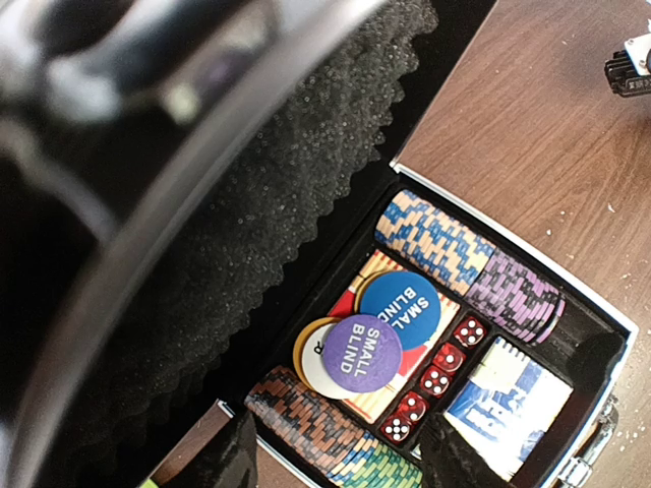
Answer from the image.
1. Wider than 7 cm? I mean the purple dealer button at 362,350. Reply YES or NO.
NO
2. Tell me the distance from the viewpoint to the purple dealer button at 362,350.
19.4 cm
